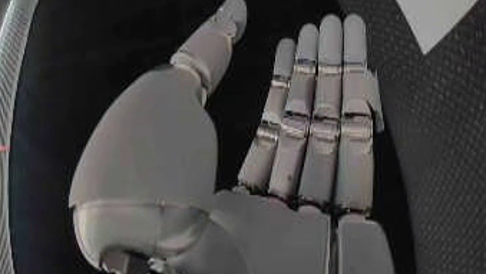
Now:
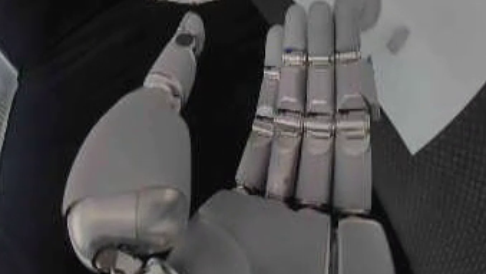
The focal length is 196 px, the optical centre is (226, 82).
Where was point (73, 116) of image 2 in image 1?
[95, 20]
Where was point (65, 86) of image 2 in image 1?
out of view
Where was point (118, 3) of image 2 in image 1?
out of view
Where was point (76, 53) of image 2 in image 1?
out of view
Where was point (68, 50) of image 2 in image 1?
out of view
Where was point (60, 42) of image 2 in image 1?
out of view
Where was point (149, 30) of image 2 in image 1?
out of view
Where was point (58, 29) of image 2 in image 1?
out of view
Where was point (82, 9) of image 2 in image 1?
out of view
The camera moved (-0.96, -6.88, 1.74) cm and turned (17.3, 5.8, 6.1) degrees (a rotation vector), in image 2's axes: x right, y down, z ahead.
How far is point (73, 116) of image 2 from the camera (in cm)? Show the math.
Match in image 1: (95, 20)
Lens distortion: too large to triangulate
Estimated depth ≈ 85.7 cm
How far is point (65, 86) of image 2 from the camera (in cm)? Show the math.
Match in image 1: out of view, so can't triangulate
Estimated depth ≈ 98.5 cm
